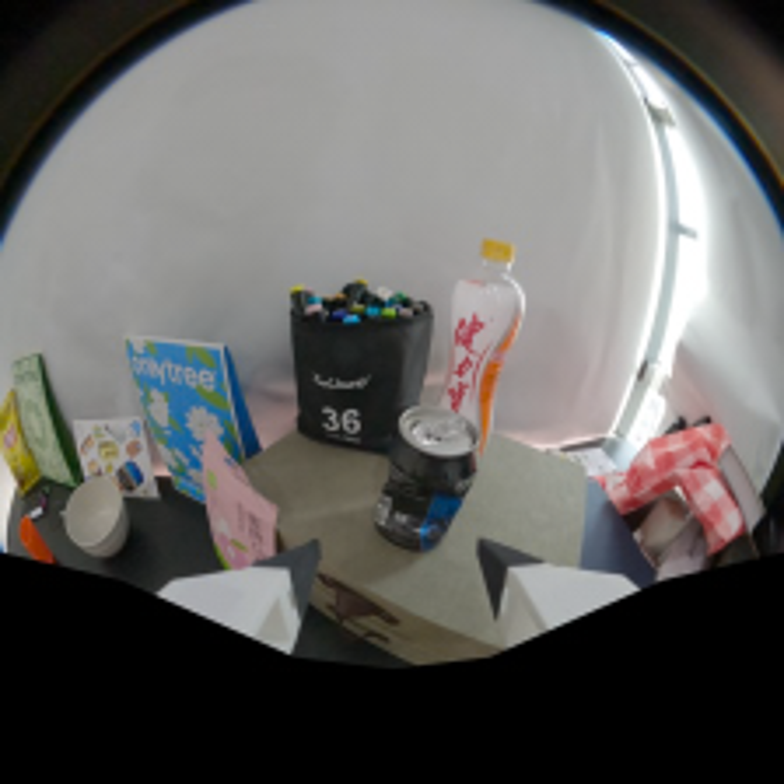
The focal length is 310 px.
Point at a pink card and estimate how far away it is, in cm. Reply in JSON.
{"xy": [243, 519], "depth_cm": 26.0}
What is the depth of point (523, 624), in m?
0.073
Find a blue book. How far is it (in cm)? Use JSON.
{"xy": [190, 390], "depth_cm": 29.4}
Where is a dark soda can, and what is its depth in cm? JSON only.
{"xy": [435, 449], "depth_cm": 18.5}
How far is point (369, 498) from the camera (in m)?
0.279
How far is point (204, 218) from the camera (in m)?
0.277
